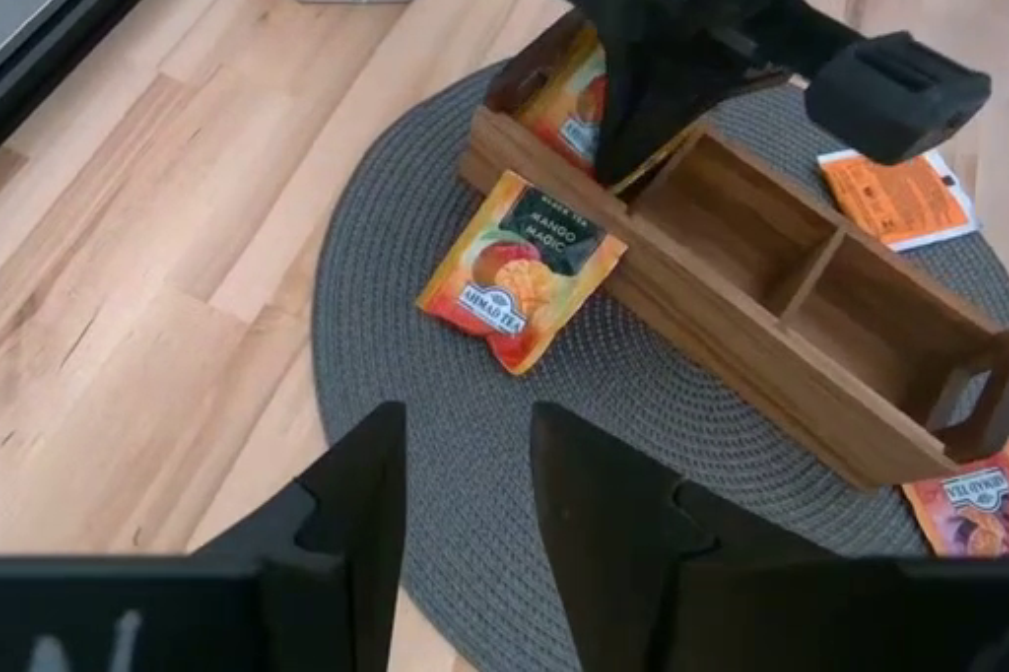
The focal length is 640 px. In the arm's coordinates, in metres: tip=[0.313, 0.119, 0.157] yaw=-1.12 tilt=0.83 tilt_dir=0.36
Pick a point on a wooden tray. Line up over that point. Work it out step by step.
Wooden tray: pixel (844, 343)
Where the gripper would land: (400, 558)
Gap right in the image ≈ 0.214 m
Gap up in the image ≈ 0.098 m
Image right, in the arm's axes = (cos(yaw), sin(yaw)) = (cos(-1.12), sin(-1.12)) = (0.436, -0.900)
Image up, in the arm's axes = (-sin(yaw), cos(yaw)) = (0.900, 0.436)
Move = gap right × image right + gap up × image up = 0.214 × (0.436, -0.900) + 0.098 × (0.900, 0.436) = (0.182, -0.150) m
Goal = tip + move = (0.313, 0.119) + (0.182, -0.150) = (0.495, -0.031) m
Distance to move = √(0.182² + (-0.150)²) = 0.236 m
Lined up before the move (within 0.02 m)? 0.236 ≥ 0.02, so no
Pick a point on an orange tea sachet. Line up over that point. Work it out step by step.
Orange tea sachet: pixel (533, 257)
Where the gripper would land: (400, 558)
Gap right in the image ≈ 0.056 m
Gap up in the image ≈ 0.125 m
Image right, in the arm's axes = (cos(yaw), sin(yaw)) = (cos(-1.12), sin(-1.12)) = (0.436, -0.900)
Image up, in the arm's axes = (-sin(yaw), cos(yaw)) = (0.900, 0.436)
Move = gap right × image right + gap up × image up = 0.056 × (0.436, -0.900) + 0.125 × (0.900, 0.436) = (0.137, 0.004) m
Goal = tip + move = (0.313, 0.119) + (0.137, 0.004) = (0.450, 0.123) m
Distance to move = √(0.137² + 0.004²) = 0.137 m
Lined up before the move (within 0.02 m)? 0.137 ≥ 0.02, so no
